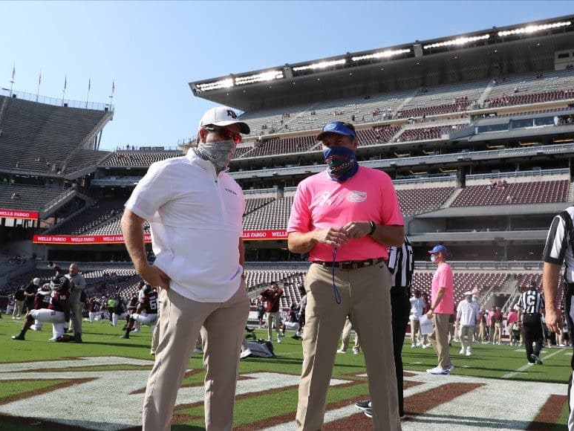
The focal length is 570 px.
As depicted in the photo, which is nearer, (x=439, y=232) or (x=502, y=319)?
(x=502, y=319)

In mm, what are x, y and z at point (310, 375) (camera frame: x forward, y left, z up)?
(3677, -148, -1035)

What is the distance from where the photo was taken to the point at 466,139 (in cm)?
4491

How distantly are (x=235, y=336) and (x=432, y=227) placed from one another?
130 feet

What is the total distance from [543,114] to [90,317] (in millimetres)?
35215

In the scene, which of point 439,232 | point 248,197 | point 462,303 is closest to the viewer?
point 462,303

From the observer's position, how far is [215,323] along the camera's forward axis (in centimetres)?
337

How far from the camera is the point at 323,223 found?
12.7 ft

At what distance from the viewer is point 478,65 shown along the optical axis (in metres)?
56.4

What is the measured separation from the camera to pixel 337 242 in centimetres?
352

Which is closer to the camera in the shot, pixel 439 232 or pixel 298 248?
pixel 298 248

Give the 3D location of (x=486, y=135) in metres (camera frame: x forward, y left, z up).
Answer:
(44.12, -15.41, 6.16)

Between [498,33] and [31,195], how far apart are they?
4557cm

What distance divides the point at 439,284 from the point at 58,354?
264 inches

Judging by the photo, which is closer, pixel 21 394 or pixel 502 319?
pixel 21 394

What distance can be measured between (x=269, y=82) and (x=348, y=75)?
8.81m

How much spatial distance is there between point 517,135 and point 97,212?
37.5m

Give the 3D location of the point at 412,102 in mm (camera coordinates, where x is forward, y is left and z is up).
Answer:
(56260, -12373, 11172)

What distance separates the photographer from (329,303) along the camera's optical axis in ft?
12.2

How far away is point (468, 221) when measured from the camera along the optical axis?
40.9 meters

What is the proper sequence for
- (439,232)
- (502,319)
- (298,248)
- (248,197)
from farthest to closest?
1. (248,197)
2. (439,232)
3. (502,319)
4. (298,248)

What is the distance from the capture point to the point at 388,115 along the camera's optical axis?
179 feet

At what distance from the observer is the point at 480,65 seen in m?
56.3
